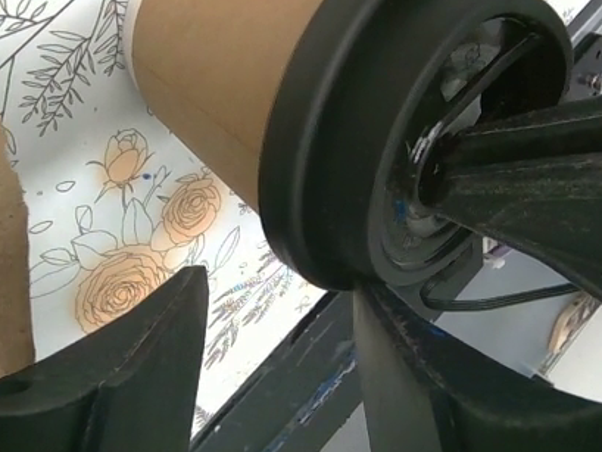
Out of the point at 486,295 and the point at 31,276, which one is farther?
the point at 486,295

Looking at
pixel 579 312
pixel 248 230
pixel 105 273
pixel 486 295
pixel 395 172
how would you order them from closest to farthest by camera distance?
pixel 395 172
pixel 105 273
pixel 248 230
pixel 486 295
pixel 579 312

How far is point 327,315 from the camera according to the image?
339mm

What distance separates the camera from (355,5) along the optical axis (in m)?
0.10

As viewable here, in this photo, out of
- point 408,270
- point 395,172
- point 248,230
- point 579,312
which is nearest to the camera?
point 395,172

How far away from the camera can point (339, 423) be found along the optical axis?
1.338ft

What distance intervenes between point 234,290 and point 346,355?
0.442ft

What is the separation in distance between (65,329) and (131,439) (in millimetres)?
139

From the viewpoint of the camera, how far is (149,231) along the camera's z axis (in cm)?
21.6

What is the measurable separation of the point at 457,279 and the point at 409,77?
1.158 feet

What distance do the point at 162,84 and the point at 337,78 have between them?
0.07 m

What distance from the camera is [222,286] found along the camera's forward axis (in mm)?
258

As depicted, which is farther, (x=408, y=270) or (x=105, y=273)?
(x=105, y=273)

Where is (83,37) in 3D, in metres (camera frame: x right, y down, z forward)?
(-0.064, -0.055, 0.165)

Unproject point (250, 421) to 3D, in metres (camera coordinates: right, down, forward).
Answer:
(-0.029, 0.112, 0.332)

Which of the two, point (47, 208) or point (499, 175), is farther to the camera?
point (47, 208)

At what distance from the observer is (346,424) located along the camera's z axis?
0.42m

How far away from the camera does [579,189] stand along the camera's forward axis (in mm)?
109

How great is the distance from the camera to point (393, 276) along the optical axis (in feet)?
0.43

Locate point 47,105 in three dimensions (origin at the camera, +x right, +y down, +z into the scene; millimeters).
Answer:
(-75, -36, 167)

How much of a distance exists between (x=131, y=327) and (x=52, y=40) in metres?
0.10

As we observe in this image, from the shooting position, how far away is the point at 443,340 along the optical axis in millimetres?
97

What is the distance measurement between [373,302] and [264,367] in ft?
0.68
